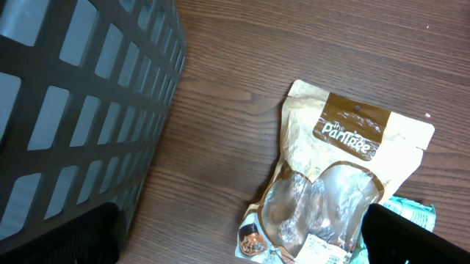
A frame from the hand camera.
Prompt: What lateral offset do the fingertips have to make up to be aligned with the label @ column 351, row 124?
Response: right 12.8 centimetres

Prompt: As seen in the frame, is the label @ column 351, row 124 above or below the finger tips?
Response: above

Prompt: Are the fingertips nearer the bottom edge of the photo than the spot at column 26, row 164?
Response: yes

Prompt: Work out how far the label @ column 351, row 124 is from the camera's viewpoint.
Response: 26.2 centimetres

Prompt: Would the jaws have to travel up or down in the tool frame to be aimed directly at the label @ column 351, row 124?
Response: down

